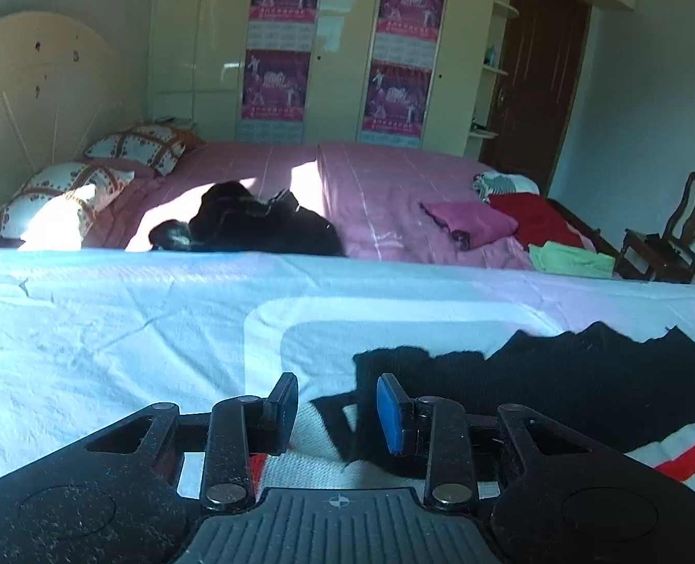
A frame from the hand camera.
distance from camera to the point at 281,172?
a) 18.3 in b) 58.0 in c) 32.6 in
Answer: b
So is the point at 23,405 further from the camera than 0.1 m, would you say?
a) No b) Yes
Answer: b
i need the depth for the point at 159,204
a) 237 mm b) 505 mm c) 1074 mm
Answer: c
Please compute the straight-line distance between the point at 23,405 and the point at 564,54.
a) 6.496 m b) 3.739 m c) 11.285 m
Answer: b
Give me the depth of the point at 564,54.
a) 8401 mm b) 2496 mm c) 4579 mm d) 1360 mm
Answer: b
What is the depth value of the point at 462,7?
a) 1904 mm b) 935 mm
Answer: a
